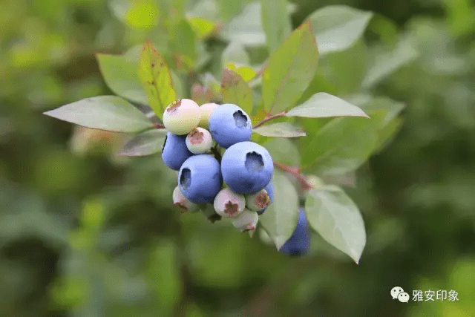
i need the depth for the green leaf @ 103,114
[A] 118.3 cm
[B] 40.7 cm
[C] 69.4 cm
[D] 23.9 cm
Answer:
[D]
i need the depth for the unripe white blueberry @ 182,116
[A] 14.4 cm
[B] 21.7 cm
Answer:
[B]
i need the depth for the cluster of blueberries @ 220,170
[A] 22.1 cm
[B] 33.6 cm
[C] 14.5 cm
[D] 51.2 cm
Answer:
[A]
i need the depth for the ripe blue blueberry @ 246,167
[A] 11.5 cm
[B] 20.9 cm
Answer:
[B]
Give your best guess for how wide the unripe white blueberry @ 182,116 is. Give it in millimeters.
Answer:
11 mm
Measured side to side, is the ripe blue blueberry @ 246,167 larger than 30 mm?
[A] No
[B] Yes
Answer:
[A]
